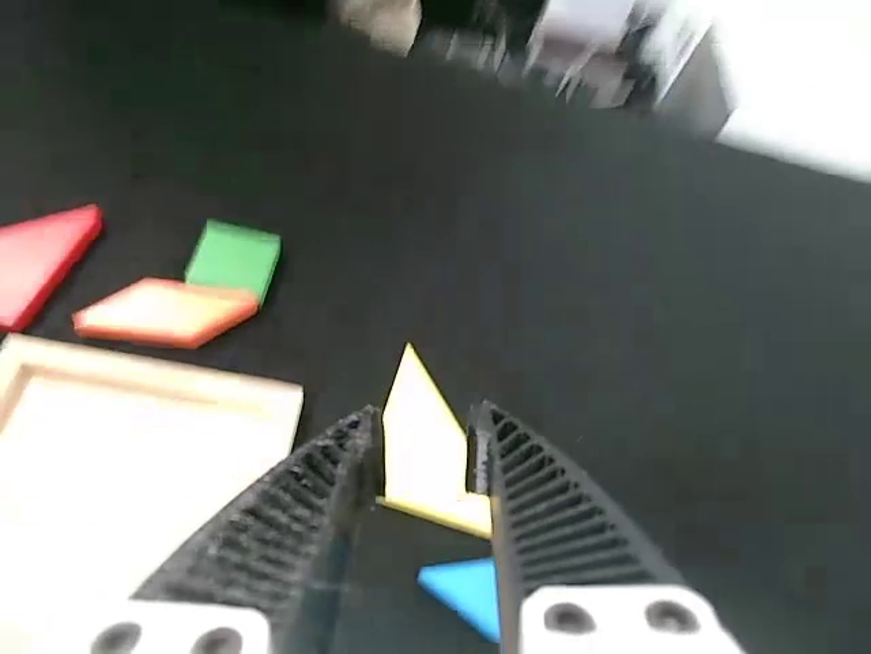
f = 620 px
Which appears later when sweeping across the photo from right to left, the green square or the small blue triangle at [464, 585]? the green square
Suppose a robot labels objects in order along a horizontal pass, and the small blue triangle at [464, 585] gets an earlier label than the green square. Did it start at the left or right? right
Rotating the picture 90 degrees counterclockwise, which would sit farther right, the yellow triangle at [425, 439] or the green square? the yellow triangle
